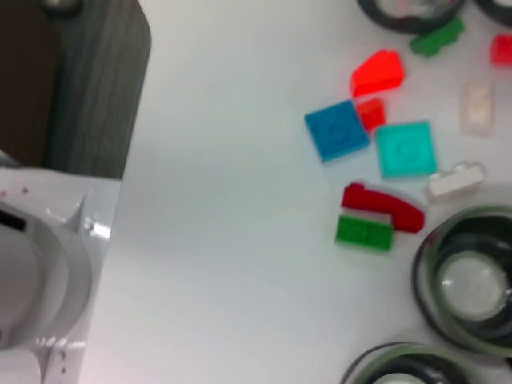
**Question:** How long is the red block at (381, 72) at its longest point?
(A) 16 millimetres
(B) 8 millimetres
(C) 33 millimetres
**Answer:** (C) 33 millimetres

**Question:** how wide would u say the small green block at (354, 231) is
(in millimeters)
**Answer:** 15 millimetres.

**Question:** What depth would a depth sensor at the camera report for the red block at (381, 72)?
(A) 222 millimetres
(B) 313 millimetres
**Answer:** (B) 313 millimetres

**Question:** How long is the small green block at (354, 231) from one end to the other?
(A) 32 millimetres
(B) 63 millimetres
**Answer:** (A) 32 millimetres

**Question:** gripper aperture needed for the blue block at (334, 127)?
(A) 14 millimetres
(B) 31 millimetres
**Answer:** (B) 31 millimetres

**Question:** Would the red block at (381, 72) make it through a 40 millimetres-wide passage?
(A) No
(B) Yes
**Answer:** (B) Yes

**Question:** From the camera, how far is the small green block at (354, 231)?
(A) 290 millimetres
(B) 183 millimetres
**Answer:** (A) 290 millimetres

